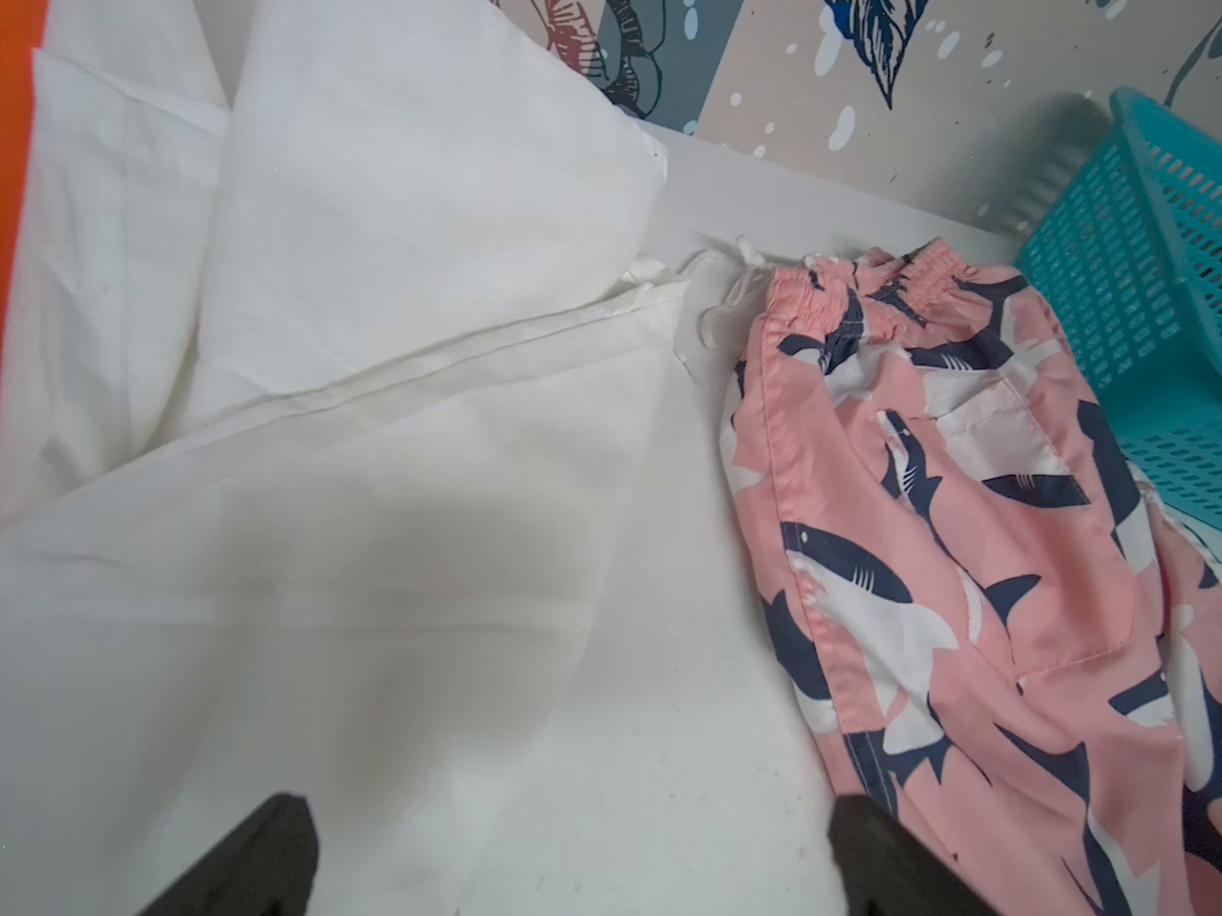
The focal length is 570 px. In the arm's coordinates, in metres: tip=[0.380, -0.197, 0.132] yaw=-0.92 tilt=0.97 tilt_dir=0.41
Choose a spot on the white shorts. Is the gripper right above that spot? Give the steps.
White shorts: pixel (346, 264)
Going straight down, the gripper lands at: (468, 812)
Offset right in the image: about -0.069 m
Offset up in the image: about 0.177 m
Image right, in the arm's axes = (cos(yaw), sin(yaw)) = (cos(-0.92), sin(-0.92)) = (0.606, -0.796)
Image up, in the arm's axes = (-sin(yaw), cos(yaw)) = (0.796, 0.606)
Move = offset right * image right + offset up * image up = -0.069 * (0.606, -0.796) + 0.177 * (0.796, 0.606) = (0.099, 0.162) m
New position = tip + move = (0.380, -0.197) + (0.099, 0.162) = (0.479, -0.035) m
Distance to move = sqrt(0.099^2 + 0.162^2) = 0.190 m
Lined up (within 0.02 m)? 0.190 >= 0.02, so no
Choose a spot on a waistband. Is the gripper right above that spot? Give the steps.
Waistband: pixel (860, 274)
Going straight down, the gripper lands at: (468, 812)
Offset right in the image: about 0.206 m
Offset up in the image: about 0.267 m
Image right, in the arm's axes = (cos(yaw), sin(yaw)) = (cos(-0.92), sin(-0.92)) = (0.606, -0.796)
Image up, in the arm's axes = (-sin(yaw), cos(yaw)) = (0.796, 0.606)
Move = offset right * image right + offset up * image up = 0.206 * (0.606, -0.796) + 0.267 * (0.796, 0.606) = (0.337, -0.002) m
New position = tip + move = (0.380, -0.197) + (0.337, -0.002) = (0.717, -0.199) m
Distance to move = sqrt(0.337^2 + (-0.002)^2) = 0.337 m
Lined up (within 0.02 m)? 0.337 >= 0.02, so no
